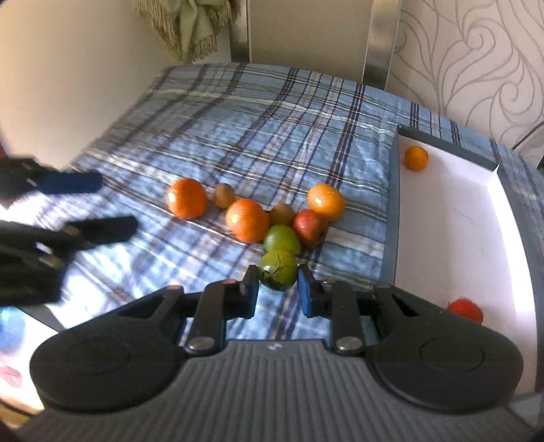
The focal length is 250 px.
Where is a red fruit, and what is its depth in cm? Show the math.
Position in the image: (310, 227)
Endpoints: (301, 210), (320, 243)
Size in the image = √((320 − 301)² + (243 − 210)²) = 38 px
Actual size ≈ 3.2 cm
Distance = focal length × actual size / size in the image = 250 × 3.2 / 38 = 21.1 cm
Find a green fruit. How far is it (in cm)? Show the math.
Position in the image: (276, 267)
Endpoints: (277, 250), (277, 290)
Size in the image = 290 − 250 = 40 px
Actual size ≈ 2.3 cm
Distance = focal length × actual size / size in the image = 250 × 2.3 / 40 = 14.4 cm
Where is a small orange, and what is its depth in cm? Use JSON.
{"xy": [186, 195], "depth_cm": 22.3}
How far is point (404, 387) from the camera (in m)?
0.038
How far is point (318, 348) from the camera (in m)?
0.055
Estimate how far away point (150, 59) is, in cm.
48.2
